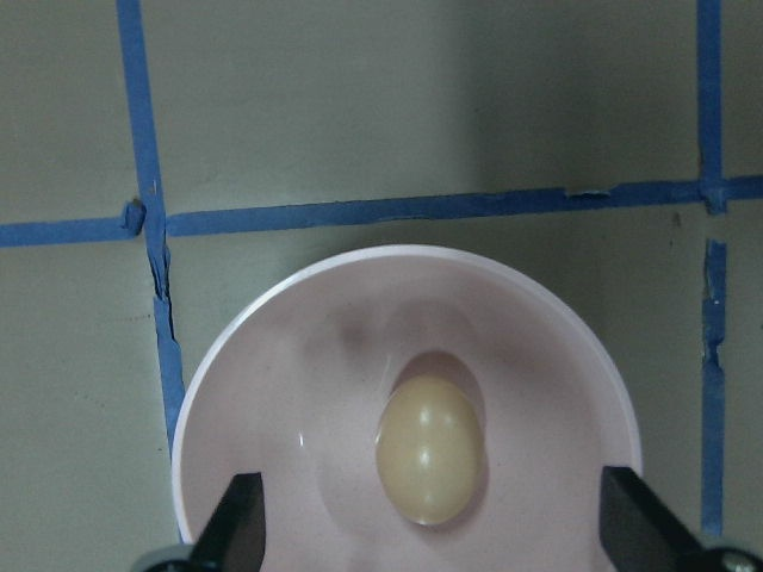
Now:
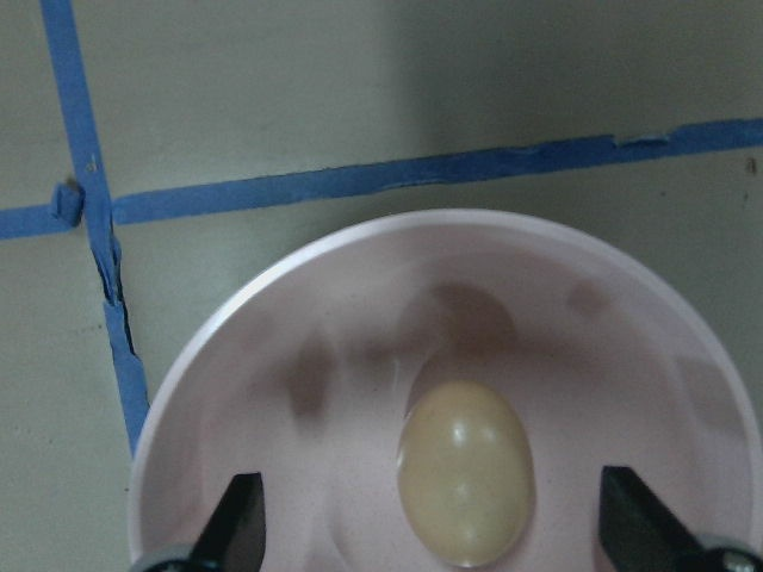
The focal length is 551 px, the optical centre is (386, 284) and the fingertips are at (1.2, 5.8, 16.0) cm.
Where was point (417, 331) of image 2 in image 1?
[400, 335]
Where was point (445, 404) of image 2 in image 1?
[415, 395]
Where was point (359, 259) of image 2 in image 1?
[354, 276]
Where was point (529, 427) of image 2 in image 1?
[485, 417]
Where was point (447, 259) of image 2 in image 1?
[424, 281]
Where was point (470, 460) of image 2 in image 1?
[433, 441]
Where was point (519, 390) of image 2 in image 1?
[478, 386]
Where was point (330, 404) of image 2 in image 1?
[327, 390]
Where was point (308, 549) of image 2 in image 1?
[302, 505]
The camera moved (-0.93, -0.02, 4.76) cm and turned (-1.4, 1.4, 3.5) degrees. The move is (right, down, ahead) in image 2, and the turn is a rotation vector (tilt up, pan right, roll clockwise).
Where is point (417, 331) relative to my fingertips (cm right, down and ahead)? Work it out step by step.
Same point in image 1: (400, 335)
Lens distortion: small
With the camera's turn undone = (400, 335) rotated by (1.4, -1.4, -3.5) degrees = (389, 321)
Shift in x = 389 − 417 = -28 px
Pixels from centre = 389 − 386 = 3 px
Depth = (focal length × move right − pixels from centre × move ahead) ÷ shift = (551 × (-0.93) − 3 × 4.76) ÷ (-28) = (-512.43 − 14.28) ÷ (-28) = -526.71 ÷ (-28) = 18.8 cm
Right of the camera = (x − centre x) × depth ÷ focal length = (417 − 386) × 18.8 ÷ 551 = 1.1 cm
Down from the camera = (y − centre y) × depth ÷ focal length = (331 − 284) × 18.8 ÷ 551 = 1.6 cm
From the fingertips = (right, down, depth) − fingertips = (1.1, 1.6, 18.8) − (1.2, 5.8, 16.0) = (-0.1, -4.2, 2.8) cm
If I closed now, would that point be between the fingertips? no
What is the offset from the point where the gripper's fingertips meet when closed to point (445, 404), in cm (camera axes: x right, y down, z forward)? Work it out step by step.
Same point in image 1: (415, 395)
Lens distortion: small
With the camera's turn undone = (415, 395) rotated by (1.4, -1.4, -3.5) degrees = (408, 379)
Shift in x = 408 − 445 = -37 px
Pixels from centre = 408 − 386 = 22 px
Depth = (focal length × move right − pixels from centre × move ahead) ÷ shift = (551 × (-0.93) − 22 × 4.76) ÷ (-37) = (-512.43 − 104.72) ÷ (-37) = -617.15 ÷ (-37) = 16.7 cm
Right of the camera = (x − centre x) × depth ÷ focal length = (445 − 386) × 16.7 ÷ 551 = 1.8 cm
Down from the camera = (y − centre y) × depth ÷ focal length = (404 − 284) × 16.7 ÷ 551 = 3.6 cm
From the fingertips = (right, down, depth) − fingertips = (1.8, 3.6, 16.7) − (1.2, 5.8, 16.0) = (0.6, -2.2, 0.7) cm
If I closed now, would that point be between the fingertips? no
